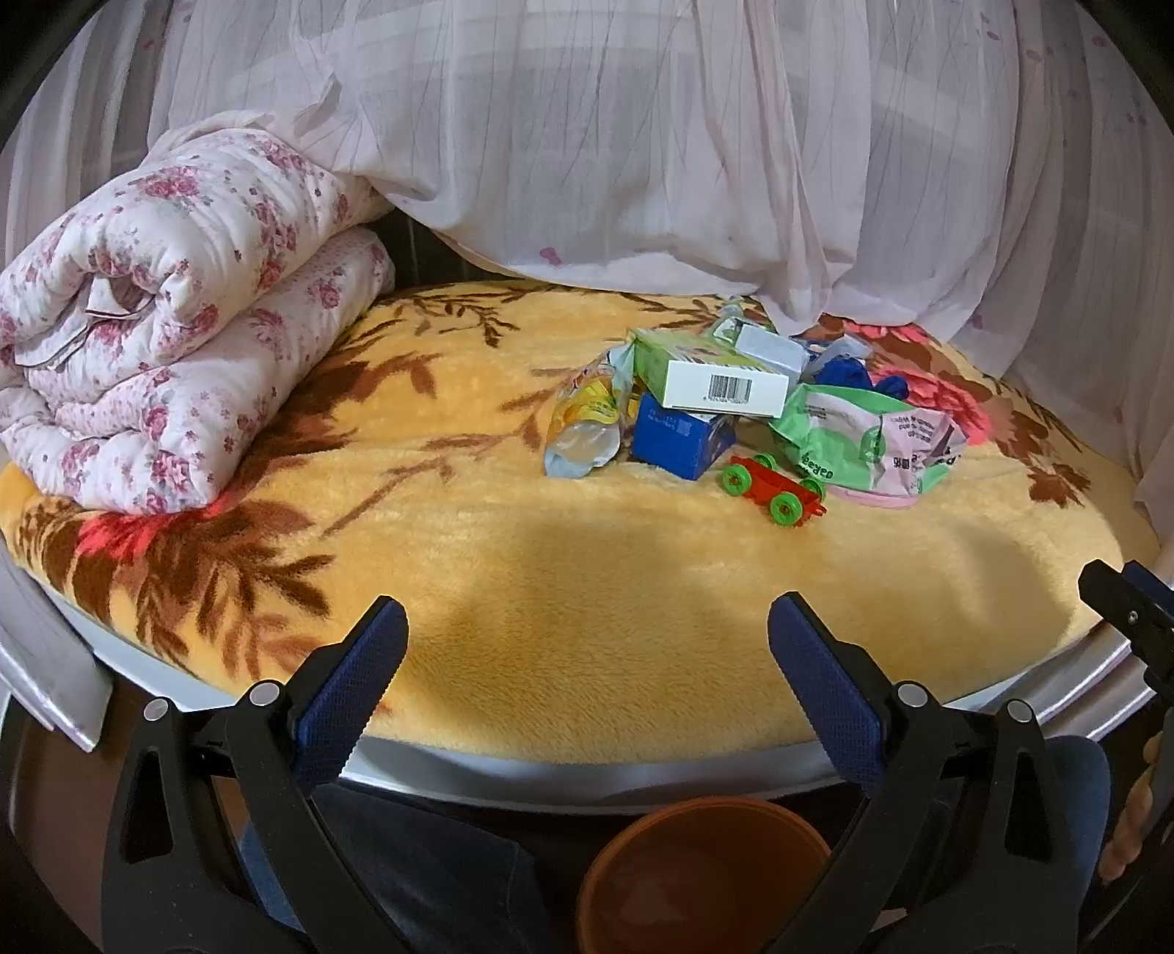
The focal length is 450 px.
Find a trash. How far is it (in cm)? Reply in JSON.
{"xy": [679, 442], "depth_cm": 29.5}
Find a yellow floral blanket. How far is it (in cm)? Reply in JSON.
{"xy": [588, 621], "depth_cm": 20.2}
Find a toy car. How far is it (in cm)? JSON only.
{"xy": [792, 501], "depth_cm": 24.4}
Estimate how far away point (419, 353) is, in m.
0.44
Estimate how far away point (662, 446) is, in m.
0.30
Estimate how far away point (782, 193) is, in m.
0.47
